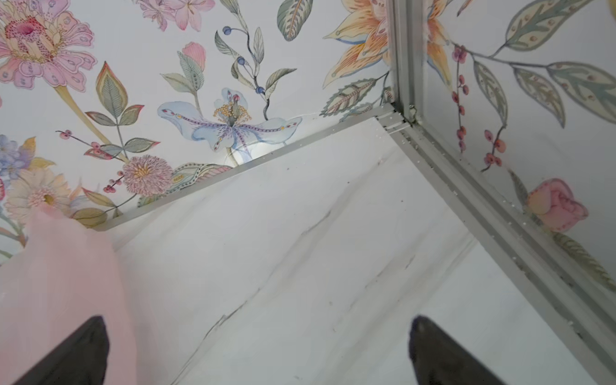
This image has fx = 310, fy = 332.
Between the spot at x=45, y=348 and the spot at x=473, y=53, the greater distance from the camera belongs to the spot at x=473, y=53.
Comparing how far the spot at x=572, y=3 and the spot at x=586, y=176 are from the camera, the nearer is the spot at x=572, y=3.
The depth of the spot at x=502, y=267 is 339 mm.
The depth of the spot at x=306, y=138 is 547 mm.
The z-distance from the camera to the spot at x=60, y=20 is 332 mm.
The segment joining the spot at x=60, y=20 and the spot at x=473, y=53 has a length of 509 mm.
